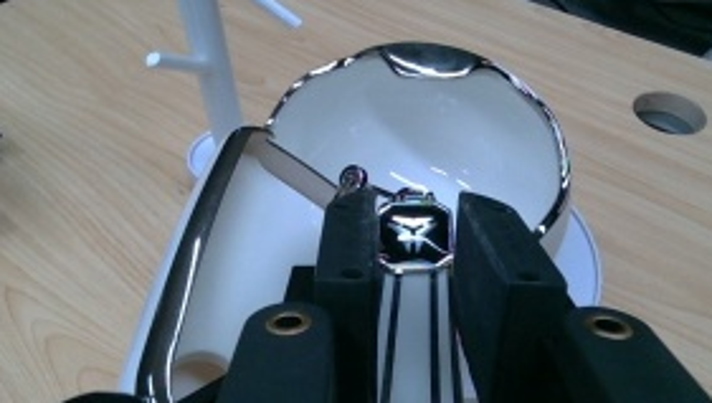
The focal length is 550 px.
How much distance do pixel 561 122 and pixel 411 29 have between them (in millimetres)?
161

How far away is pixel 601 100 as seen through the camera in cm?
40.0

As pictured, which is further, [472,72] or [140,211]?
[140,211]

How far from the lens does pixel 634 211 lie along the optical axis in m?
0.325

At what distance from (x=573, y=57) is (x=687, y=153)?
0.407 feet

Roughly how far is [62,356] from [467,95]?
23.3 cm

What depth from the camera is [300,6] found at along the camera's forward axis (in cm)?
50.7

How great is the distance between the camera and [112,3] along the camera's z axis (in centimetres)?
51.9

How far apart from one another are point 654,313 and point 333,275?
258mm

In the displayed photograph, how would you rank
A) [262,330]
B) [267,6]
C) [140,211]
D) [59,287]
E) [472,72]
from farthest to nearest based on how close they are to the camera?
[140,211] > [59,287] > [267,6] > [472,72] > [262,330]

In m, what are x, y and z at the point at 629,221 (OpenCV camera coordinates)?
(0.162, 0.012, 0.320)

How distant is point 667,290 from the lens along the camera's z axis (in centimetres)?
28.6

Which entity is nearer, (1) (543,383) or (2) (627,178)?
(1) (543,383)

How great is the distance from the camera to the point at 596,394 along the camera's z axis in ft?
0.197

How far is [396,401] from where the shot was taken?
0.270 feet

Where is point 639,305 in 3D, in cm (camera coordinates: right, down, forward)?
(14.8, 5.4, 28.0)

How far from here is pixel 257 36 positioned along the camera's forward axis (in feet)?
1.552

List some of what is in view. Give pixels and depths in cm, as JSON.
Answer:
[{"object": "white cup", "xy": [432, 127], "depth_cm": 26.9}]
